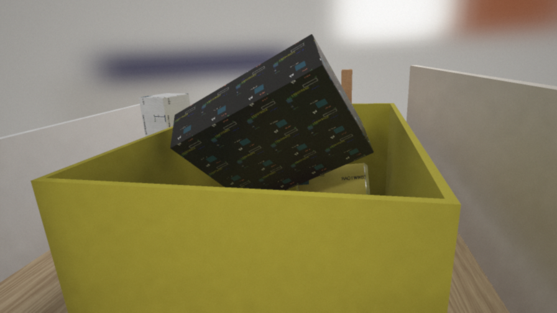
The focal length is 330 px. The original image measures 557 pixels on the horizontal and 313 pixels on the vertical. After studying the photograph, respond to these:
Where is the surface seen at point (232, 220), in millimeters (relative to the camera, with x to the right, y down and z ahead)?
(-31, 43, 219)

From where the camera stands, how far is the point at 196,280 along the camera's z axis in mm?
241

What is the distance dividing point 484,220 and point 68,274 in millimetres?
612

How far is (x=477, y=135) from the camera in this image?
603 mm

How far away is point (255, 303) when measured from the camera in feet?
0.770

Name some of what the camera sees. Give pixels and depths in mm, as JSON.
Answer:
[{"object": "box", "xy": [273, 124], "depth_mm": 369}]

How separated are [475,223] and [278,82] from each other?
0.499m

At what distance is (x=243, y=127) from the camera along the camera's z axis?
36.7cm

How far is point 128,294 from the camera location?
26.3 centimetres

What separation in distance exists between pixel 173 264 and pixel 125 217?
0.049 m

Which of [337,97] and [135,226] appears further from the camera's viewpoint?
[337,97]

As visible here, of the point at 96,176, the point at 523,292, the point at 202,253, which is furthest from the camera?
the point at 523,292

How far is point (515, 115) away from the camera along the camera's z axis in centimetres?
47.1

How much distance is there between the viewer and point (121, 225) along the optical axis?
0.797 feet

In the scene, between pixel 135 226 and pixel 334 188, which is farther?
pixel 334 188

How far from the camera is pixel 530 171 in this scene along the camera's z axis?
1.416 feet

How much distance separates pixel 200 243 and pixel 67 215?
11.2cm

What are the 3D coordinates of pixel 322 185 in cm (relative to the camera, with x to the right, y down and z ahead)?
(6.7, 4.5, 49.6)
